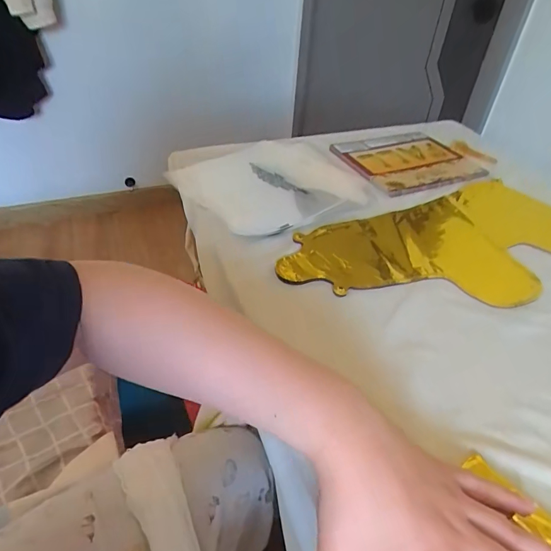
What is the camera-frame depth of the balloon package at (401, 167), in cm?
67.2
